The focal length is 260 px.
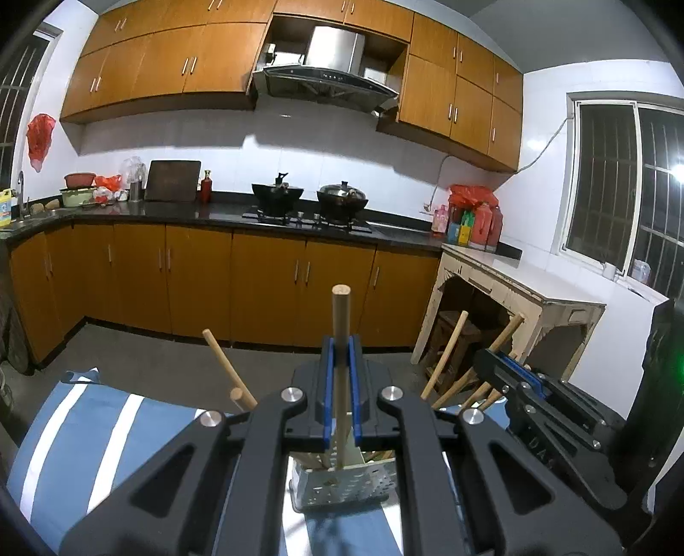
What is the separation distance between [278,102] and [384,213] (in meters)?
1.138

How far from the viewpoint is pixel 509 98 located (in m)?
1.396

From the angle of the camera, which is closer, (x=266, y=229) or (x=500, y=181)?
(x=266, y=229)

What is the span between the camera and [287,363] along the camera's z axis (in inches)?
56.62

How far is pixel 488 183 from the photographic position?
1982 millimetres

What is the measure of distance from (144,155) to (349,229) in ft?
5.351

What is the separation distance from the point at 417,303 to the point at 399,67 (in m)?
1.596

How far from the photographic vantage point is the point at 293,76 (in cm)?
110.6

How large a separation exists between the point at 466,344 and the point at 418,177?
1.308 meters

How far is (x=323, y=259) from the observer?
53.62 inches

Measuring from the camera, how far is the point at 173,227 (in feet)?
3.681

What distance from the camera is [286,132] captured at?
1576mm

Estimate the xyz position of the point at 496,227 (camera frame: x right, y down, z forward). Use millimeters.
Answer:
(1215, -399, 1764)

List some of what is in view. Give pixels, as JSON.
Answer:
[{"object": "round wooden stick", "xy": [340, 364]}]

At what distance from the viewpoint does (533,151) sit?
1.436 m

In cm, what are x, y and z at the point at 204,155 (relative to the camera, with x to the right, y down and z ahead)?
(-95.2, -85.7, 149.8)

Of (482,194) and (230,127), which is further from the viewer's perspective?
(482,194)

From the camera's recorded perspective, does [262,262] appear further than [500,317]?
No
